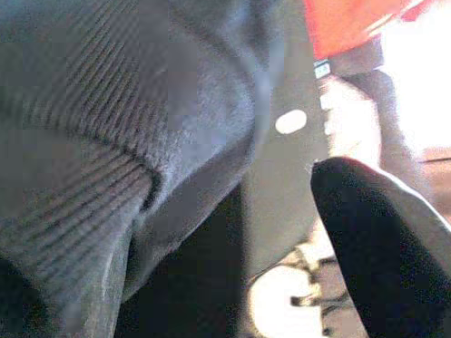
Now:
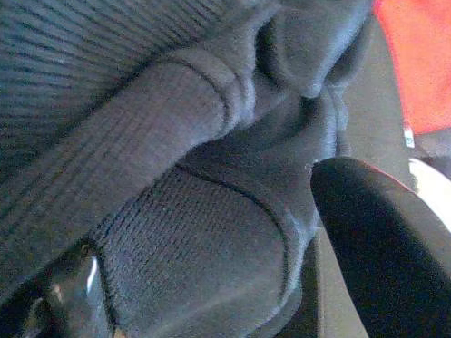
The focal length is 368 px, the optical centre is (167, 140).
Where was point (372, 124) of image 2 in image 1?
[286, 34]
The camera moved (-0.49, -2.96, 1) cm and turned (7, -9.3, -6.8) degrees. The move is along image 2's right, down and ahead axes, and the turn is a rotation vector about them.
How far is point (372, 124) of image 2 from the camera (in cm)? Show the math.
In image 1: (286, 34)
Lens distortion: small
Corrected for the turn = (286, 34) rotated by (-7, 9.3, 6.8) degrees = (362, 94)
Shift in y = 94 − 124 = -30 px
Pixels from centre = 94 − 140 = -46 px
Depth = (focal length × move down − pixels from centre × move ahead) ÷ shift = (368 × (-2.96) − (-46) × 1) ÷ (-30) = (-1089.28 − (-46)) ÷ (-30) = -1043.28 ÷ (-30) = 34.8 cm
